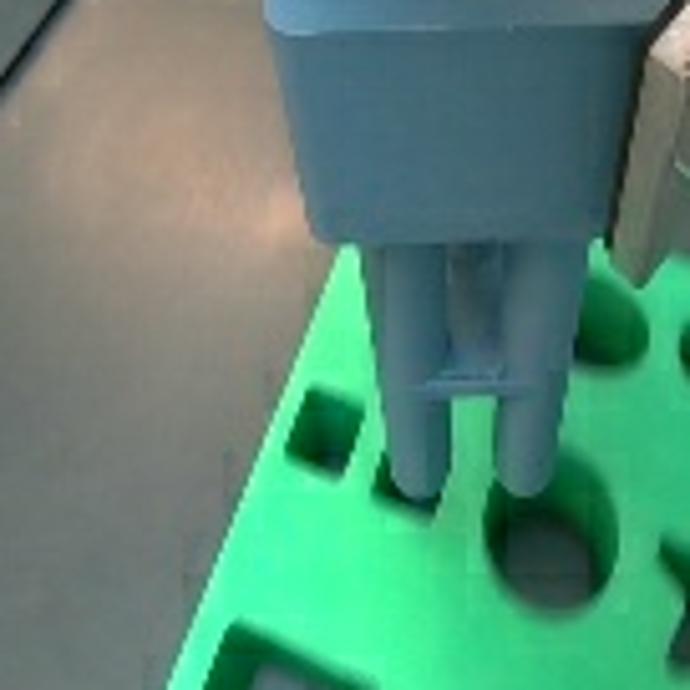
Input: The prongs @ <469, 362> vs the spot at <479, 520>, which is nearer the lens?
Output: The prongs @ <469, 362> is nearer.
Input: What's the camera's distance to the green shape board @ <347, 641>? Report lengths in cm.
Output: Maybe 30.2 cm.
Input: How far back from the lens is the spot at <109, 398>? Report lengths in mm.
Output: 416 mm from the camera.
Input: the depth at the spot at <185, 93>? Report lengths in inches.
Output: Somewhere near 19.4 in.
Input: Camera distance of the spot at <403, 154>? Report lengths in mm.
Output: About 128 mm from the camera.
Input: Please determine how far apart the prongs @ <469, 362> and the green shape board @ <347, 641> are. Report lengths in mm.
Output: It's about 133 mm.
